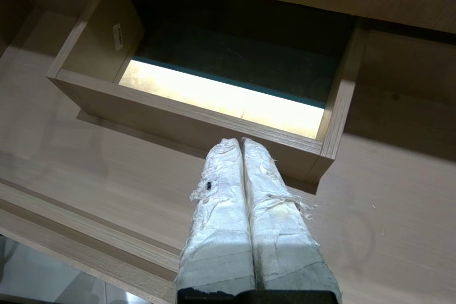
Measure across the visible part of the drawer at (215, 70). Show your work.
Physical size ≈ 40.8 cm
Endpoints: (72, 31), (348, 107)
Size in the image = √((348 − 72)² + (107 − 31)²) = 286 px
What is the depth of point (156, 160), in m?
0.494
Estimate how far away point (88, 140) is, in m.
0.518
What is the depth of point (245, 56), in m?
0.581
